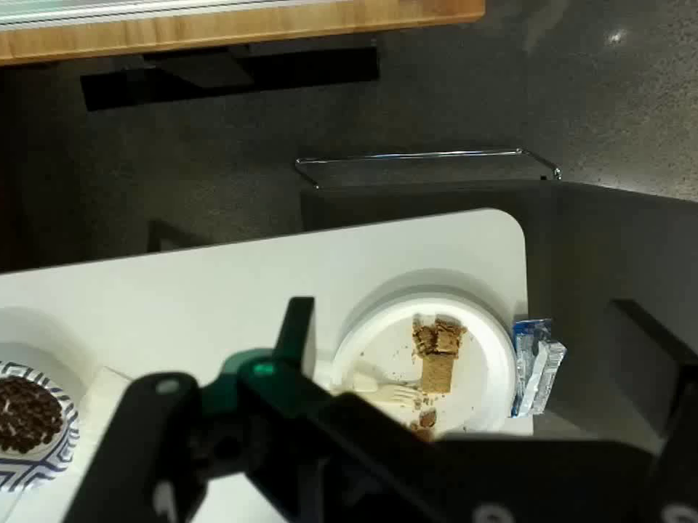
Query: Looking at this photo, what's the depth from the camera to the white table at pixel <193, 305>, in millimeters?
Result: 595
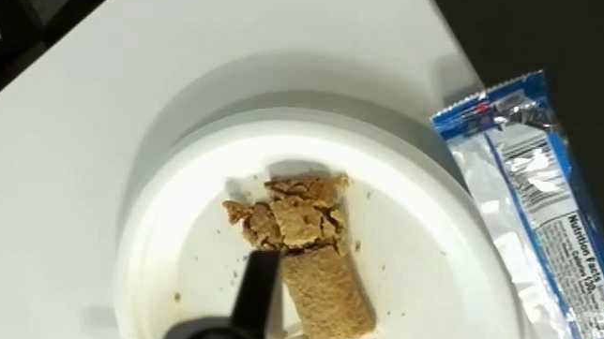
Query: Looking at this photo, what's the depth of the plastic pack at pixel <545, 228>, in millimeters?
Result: 269
